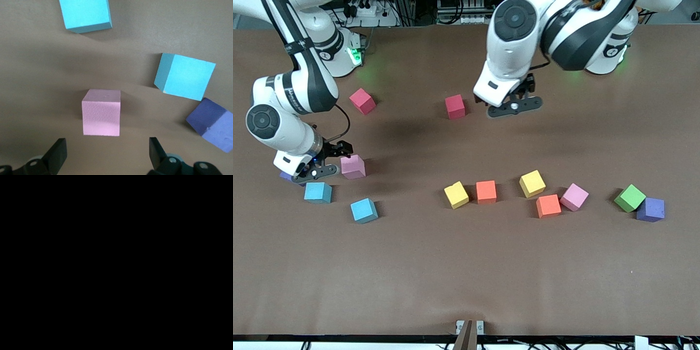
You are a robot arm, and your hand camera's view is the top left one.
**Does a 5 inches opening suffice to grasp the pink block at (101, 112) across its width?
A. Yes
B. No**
A.

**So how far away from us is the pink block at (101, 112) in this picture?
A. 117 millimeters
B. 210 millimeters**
B.

